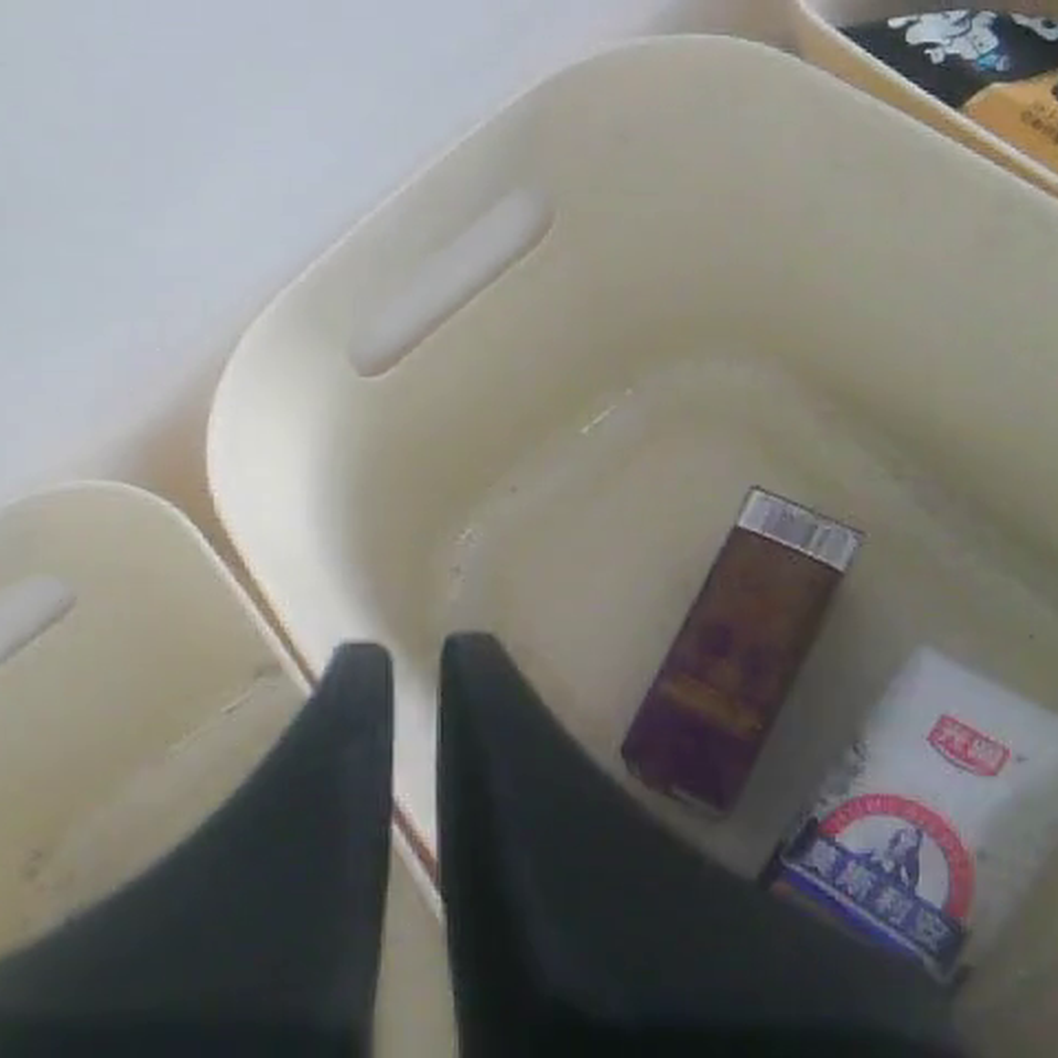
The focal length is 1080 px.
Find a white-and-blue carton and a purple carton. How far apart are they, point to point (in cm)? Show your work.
White-and-blue carton: at (931, 816), depth ≈ 24.8 cm
Purple carton: at (732, 653), depth ≈ 30.0 cm
Gap in the image plane ≈ 4.0 cm
Depth gap = 30.0 - 24.8 = 5.2 cm
Total distance = √(gap in the image plane² + depth gap²) = √(4.0² + 5.2²) = 6.6 cm
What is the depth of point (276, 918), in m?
0.07
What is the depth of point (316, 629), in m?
0.26
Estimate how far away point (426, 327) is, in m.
0.32
